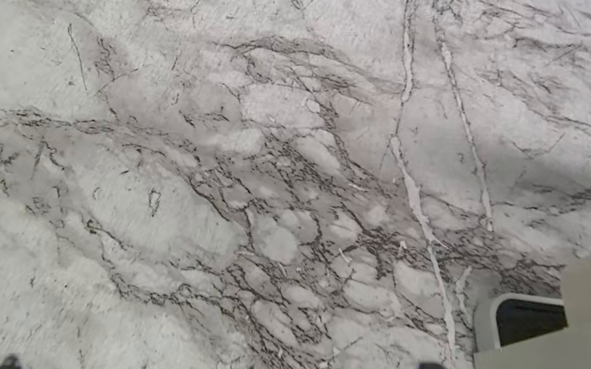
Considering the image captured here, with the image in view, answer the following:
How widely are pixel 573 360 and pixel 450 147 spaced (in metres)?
0.156

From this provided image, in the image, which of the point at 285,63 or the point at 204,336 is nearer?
the point at 204,336

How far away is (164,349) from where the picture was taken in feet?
0.894

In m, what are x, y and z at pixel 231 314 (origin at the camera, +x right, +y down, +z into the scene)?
(-0.039, 0.068, 0.287)

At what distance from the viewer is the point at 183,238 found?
297mm

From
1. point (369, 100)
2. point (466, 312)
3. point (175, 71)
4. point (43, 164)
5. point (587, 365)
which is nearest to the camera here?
point (587, 365)

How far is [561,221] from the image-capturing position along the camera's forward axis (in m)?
0.354

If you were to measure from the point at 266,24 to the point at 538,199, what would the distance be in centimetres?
21.7

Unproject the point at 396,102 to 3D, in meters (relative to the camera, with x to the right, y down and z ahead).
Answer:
(0.070, -0.058, 0.366)

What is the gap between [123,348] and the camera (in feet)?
0.879

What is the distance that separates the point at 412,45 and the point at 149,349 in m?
0.278

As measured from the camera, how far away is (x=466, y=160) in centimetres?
35.8

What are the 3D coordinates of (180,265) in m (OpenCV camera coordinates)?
(-0.070, 0.044, 0.291)

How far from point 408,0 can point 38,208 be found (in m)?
0.321

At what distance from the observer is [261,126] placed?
0.337 m

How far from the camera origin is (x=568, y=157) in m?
0.374

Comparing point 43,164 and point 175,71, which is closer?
point 43,164

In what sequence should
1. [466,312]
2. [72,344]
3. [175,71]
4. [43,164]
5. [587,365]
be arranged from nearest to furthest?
[587,365]
[72,344]
[43,164]
[466,312]
[175,71]

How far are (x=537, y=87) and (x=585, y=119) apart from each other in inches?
1.45

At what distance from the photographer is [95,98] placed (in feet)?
1.044

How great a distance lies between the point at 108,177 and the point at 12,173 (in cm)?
6.2

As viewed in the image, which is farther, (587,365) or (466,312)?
(466,312)

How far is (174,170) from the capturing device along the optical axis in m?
0.312
